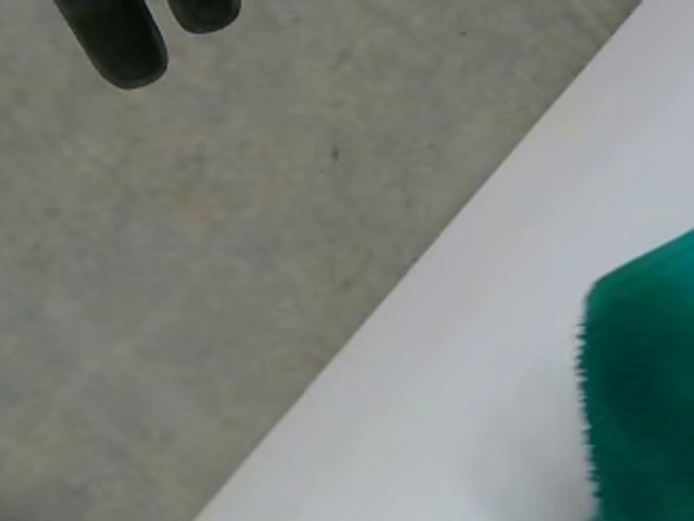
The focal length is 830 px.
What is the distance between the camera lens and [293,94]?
23.70 inches

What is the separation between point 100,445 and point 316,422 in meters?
0.168

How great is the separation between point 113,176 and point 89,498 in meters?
0.238

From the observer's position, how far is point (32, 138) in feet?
1.911

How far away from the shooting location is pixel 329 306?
0.634m

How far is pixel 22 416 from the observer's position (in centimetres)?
61.7

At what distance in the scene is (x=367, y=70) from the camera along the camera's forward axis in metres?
0.606

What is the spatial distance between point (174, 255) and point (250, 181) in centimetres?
7.6

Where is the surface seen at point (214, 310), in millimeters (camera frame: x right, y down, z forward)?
(-95, 36, 623)

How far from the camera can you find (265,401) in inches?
25.21

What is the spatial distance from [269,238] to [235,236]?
2.4 cm

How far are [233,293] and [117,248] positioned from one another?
86 millimetres

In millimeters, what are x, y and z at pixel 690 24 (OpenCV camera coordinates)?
(225, -155, 521)

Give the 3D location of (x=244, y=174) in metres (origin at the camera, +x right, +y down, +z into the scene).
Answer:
(-0.072, -0.062, 0.608)

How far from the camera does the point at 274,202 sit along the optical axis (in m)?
0.614

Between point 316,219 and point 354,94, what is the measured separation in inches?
3.77

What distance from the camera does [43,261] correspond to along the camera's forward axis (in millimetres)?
599

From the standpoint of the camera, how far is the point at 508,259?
0.508m
